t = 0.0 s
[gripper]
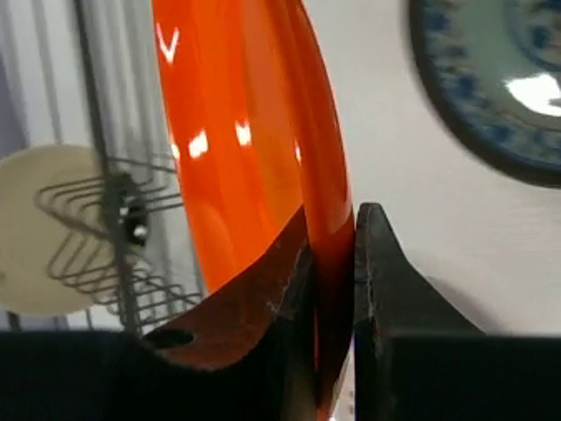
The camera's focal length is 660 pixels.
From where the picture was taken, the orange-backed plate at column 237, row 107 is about 20.6cm away.
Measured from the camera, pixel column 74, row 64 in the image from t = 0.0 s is 67.6cm away.
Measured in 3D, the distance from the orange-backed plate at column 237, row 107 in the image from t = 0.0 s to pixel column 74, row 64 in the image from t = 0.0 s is 52.1cm.
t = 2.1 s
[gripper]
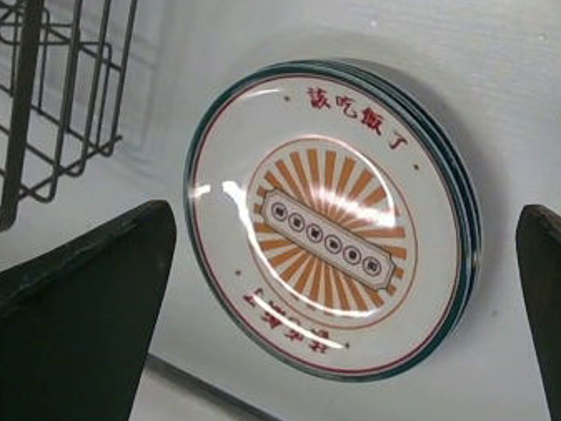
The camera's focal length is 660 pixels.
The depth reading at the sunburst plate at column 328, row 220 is 36.6cm.
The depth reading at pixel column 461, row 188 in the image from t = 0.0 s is 32.8cm.
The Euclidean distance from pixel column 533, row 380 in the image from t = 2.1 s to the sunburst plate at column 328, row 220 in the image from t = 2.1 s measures 13.8cm.
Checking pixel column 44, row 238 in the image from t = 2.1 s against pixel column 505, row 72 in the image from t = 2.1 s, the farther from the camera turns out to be pixel column 44, row 238 in the image from t = 2.1 s.
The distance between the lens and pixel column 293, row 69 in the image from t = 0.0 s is 11.5cm.
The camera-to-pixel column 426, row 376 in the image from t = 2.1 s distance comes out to 38.1cm.
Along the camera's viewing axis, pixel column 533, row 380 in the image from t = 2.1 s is 34.2cm out.
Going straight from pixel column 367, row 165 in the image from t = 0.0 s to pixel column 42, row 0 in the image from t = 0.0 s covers 48.4cm.
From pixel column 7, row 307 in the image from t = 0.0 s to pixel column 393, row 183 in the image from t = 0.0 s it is 37.0cm.
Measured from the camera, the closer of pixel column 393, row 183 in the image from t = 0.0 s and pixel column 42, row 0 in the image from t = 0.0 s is pixel column 393, row 183 in the image from t = 0.0 s.
